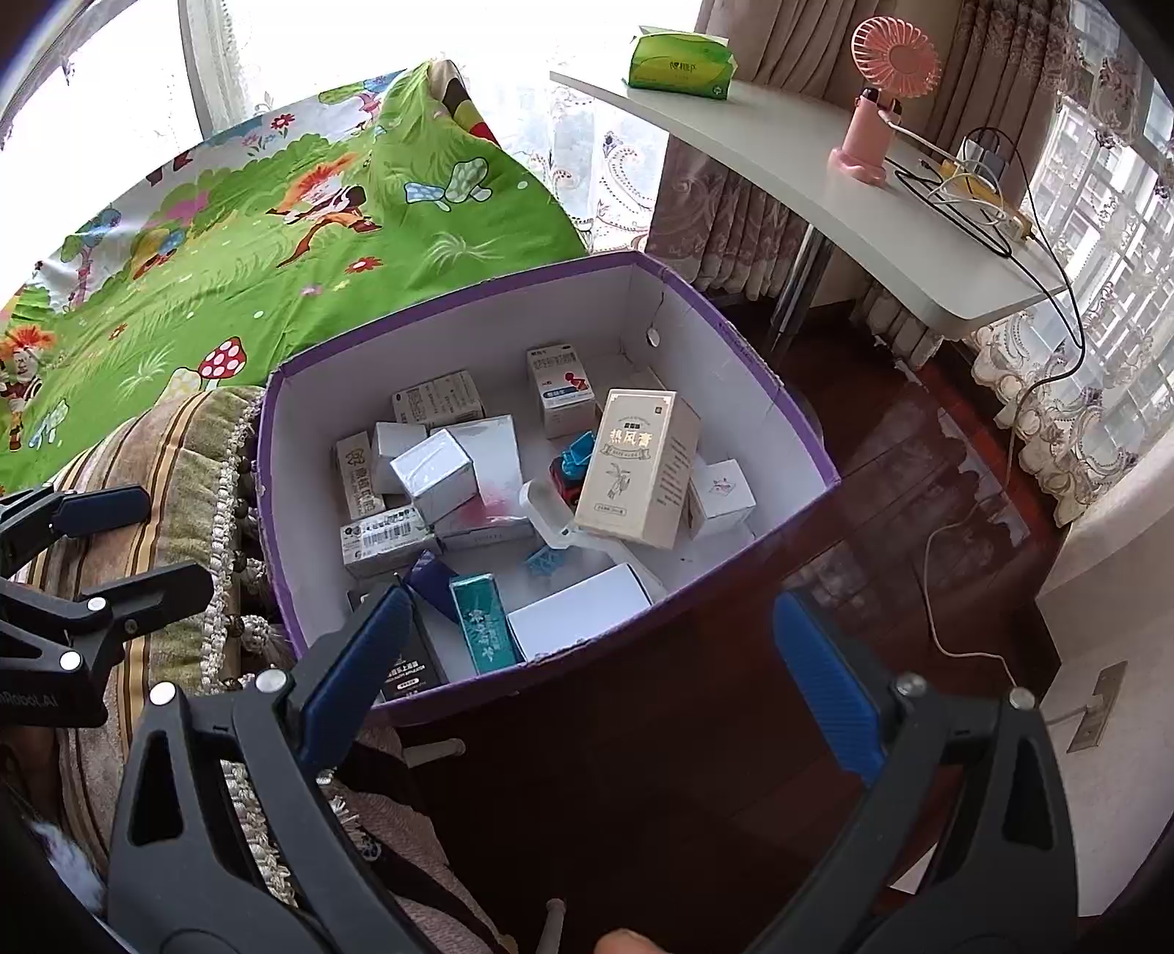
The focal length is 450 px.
1. The gripper's maximum opening is 5 inches. Is the beige box at <646, 442> too wide to go between the fingers? Yes or no?
no
2. To get the beige box at <646, 442> to the teal box at <475, 594>, which way does it have to go in the frame: down or up?
down
